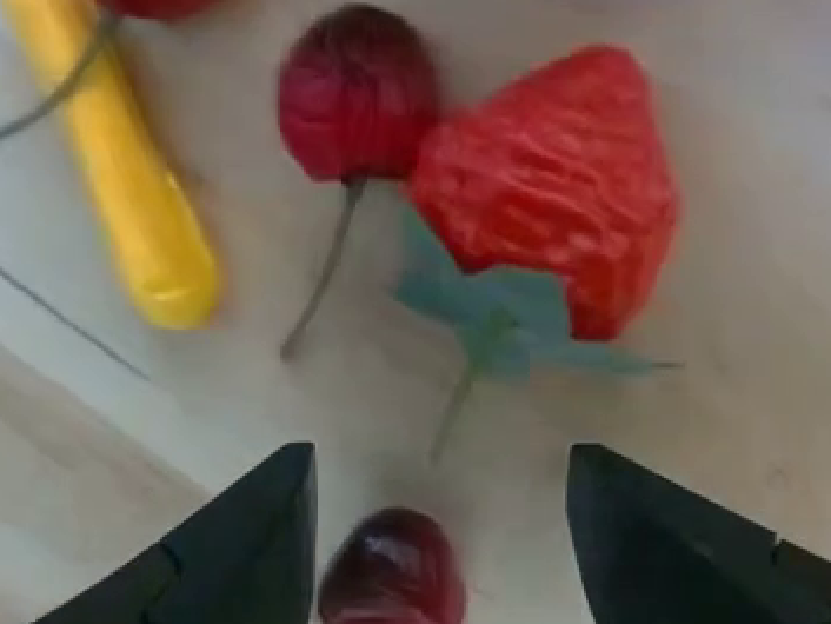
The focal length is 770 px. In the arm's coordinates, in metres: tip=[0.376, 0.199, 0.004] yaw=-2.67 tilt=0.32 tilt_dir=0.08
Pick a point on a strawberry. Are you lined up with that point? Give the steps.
Strawberry: at (556, 161)
Spot straight below the gripper: (473, 457)
Offset right in the picture ~ 0.012 m
Offset up in the picture ~ 0.043 m
Picture right, in the arm's axes = (cos(yaw), sin(yaw)) = (cos(-2.67), sin(-2.67)) = (-0.891, -0.454)
Picture up, in the arm's axes = (-sin(yaw), cos(yaw)) = (0.454, -0.891)
Move = offset right * picture right + offset up * picture up = 0.012 * (-0.891, -0.454) + 0.043 * (0.454, -0.891) = (0.009, -0.044) m
Target = tip + move = (0.376, 0.199) + (0.009, -0.044) = (0.385, 0.155) m
Distance to move = sqrt(0.009**2 + (-0.044)**2) = 0.045 m
Lined up (within 0.02 m)? 0.045 >= 0.02, so no
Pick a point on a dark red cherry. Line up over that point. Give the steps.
Dark red cherry: at (389, 592)
Spot straight below the gripper: (473, 457)
Offset right in the picture ~ -0.009 m
Offset up in the picture ~ -0.016 m
Picture right, in the arm's axes = (cos(yaw), sin(yaw)) = (cos(-2.67), sin(-2.67)) = (-0.891, -0.454)
Picture up, in the arm's axes = (-sin(yaw), cos(yaw)) = (0.454, -0.891)
Move = offset right * picture right + offset up * picture up = -0.009 * (-0.891, -0.454) + (-0.016) * (0.454, -0.891) = (0.001, 0.018) m
Target = tip + move = (0.376, 0.199) + (0.001, 0.018) = (0.377, 0.217) m
Distance to move = sqrt(0.001**2 + 0.018**2) = 0.018 m
Lined up before moving (within 0.02 m)? 0.018 < 0.02, so yes
